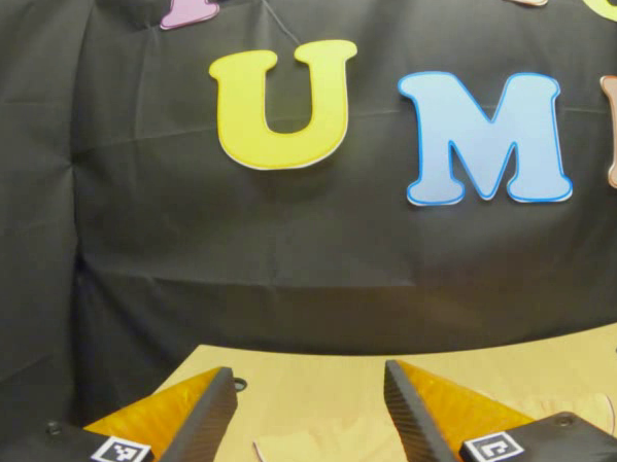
Input: From where this photo was taken, how far away is the surface at [576, 304]?
Output: Around 63.4 centimeters.
Input: how far between the surface at [266, 139] and the surface at [576, 304]
Output: Around 96.1 centimeters.
Input: Between the surface at [138, 129] and the surface at [551, 251], which is nearer the lens?
Output: The surface at [551, 251].
Input: Distance from the surface at [551, 251] to the surface at [378, 318]?
Output: Around 47.1 centimeters.
Input: The surface at [408, 182] nearer to the lens than the surface at [209, 26]?
Output: Yes.
Input: Distance between the surface at [209, 26] and the surface at [138, 129] please
Output: Around 46.2 centimeters.
Input: What's the z-distance of the surface at [378, 318] from the camera?
Output: Around 74.2 centimeters.
